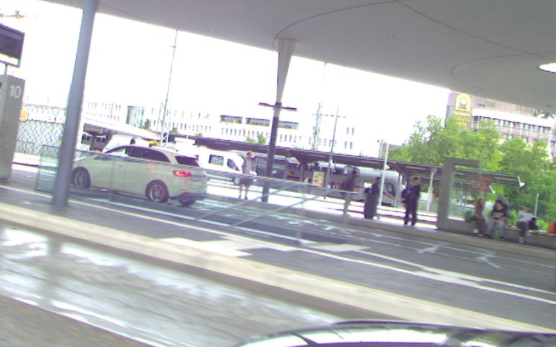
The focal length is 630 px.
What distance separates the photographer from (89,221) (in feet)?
31.2

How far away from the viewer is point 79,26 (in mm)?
11101

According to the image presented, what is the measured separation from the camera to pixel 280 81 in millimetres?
26740

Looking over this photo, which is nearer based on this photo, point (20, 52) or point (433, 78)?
point (20, 52)

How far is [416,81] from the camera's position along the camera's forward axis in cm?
3358

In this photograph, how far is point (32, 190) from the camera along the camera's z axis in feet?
45.8

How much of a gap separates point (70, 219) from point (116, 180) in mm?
8306

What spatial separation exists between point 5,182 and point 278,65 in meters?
14.3

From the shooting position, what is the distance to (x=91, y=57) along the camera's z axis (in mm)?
11369

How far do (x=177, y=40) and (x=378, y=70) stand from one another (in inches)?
1013

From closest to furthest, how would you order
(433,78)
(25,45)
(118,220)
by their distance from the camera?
(118,220) → (25,45) → (433,78)

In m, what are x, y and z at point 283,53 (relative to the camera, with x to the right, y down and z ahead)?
(0.16, -4.90, 26.80)

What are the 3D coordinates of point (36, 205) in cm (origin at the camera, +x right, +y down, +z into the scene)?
(-416, 54, 1049)

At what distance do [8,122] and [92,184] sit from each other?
11.6 ft

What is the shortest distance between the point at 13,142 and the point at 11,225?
6585mm

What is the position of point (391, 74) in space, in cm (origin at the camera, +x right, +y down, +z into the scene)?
(540, -466, 3147)

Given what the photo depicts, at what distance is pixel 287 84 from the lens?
26888mm

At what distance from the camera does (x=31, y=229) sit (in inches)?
360

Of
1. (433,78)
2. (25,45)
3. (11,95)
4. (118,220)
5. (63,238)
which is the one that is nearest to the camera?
(63,238)

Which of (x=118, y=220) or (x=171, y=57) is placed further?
(x=171, y=57)

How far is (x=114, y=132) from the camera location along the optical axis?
59.5m

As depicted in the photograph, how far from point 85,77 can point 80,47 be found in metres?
0.53
